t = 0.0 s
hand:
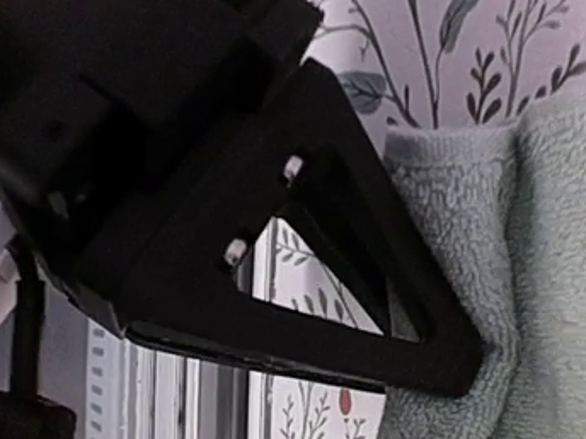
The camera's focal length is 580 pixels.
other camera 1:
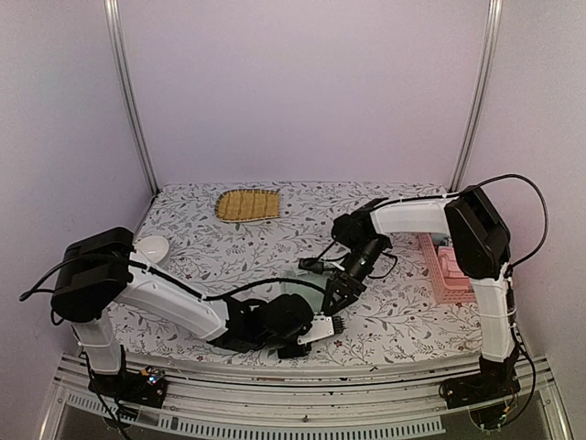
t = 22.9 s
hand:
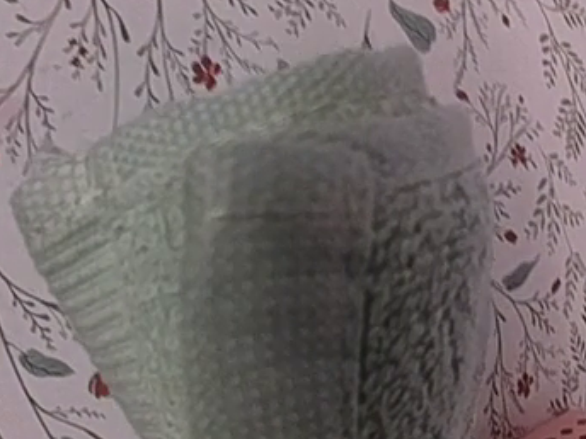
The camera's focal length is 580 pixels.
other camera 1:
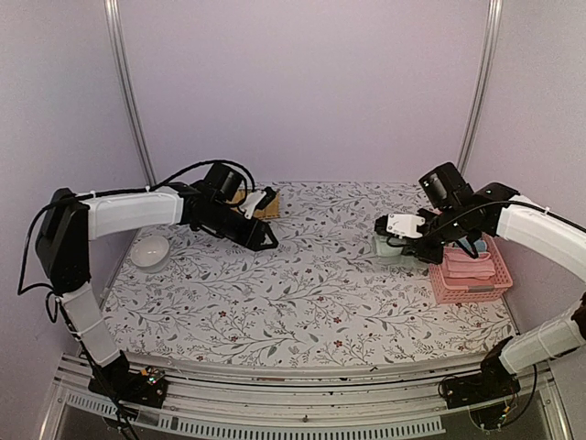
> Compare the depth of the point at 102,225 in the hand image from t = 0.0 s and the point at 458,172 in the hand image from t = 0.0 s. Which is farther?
The point at 458,172 in the hand image from t = 0.0 s
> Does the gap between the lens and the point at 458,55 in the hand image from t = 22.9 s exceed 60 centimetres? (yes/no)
No
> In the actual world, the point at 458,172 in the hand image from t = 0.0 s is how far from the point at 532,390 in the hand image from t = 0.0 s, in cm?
5.4 centimetres
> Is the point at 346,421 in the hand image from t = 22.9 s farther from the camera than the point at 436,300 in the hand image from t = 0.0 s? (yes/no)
No
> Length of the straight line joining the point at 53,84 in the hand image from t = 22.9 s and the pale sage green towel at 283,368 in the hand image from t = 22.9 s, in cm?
20.9 centimetres
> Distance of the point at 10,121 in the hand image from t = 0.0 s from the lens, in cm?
7.8 centimetres
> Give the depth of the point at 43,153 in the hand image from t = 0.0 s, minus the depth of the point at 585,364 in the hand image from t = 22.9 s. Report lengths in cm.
-26.4 centimetres
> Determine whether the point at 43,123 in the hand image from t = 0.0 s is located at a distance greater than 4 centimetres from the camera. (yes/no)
Yes
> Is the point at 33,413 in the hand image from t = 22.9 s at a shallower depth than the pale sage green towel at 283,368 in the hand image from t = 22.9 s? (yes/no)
No
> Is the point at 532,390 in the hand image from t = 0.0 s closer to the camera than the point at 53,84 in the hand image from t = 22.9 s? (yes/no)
Yes
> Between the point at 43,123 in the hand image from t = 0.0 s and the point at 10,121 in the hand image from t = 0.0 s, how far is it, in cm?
0.5 centimetres
